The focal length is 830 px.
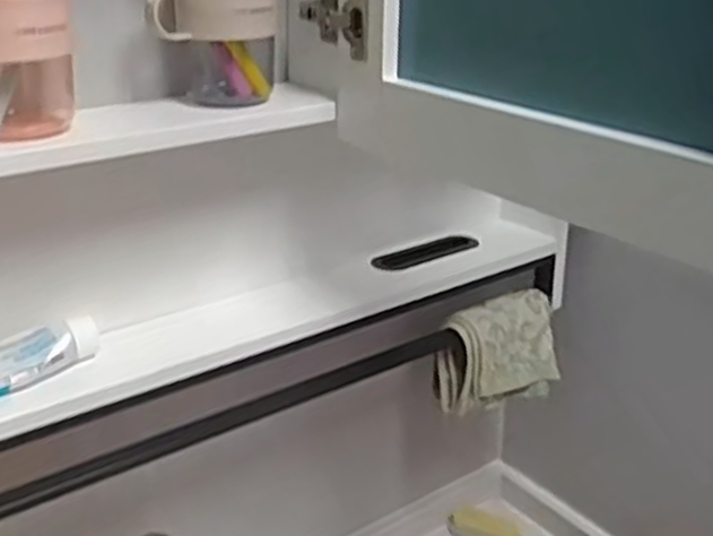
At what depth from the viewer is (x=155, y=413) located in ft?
3.042

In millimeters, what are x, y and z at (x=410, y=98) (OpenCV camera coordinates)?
(39, -125, 608)

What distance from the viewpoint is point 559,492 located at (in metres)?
1.075

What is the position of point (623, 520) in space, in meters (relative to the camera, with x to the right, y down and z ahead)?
(0.293, 0.275, 1.001)

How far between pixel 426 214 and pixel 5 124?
49.9 cm

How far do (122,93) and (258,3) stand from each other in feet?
0.464

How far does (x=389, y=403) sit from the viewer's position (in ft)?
3.704

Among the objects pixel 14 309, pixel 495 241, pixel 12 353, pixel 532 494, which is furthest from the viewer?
pixel 532 494

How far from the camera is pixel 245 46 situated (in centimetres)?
66.1

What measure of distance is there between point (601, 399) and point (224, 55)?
1.904 feet

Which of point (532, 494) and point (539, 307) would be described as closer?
point (539, 307)

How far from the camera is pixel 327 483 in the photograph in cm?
112.3

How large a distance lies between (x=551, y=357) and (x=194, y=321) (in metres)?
0.381

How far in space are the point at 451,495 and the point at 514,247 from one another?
39.3 cm

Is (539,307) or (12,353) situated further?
(539,307)

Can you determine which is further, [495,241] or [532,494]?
[532,494]

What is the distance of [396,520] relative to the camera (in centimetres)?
110.1

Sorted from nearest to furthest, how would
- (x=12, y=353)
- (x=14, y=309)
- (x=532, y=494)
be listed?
1. (x=12, y=353)
2. (x=14, y=309)
3. (x=532, y=494)

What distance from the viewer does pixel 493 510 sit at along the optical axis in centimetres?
109.9

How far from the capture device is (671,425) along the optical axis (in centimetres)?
90.8

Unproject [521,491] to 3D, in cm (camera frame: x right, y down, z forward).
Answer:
(20.2, 27.2, 110.7)

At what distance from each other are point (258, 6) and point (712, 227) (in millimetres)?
362

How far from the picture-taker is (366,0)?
0.621m
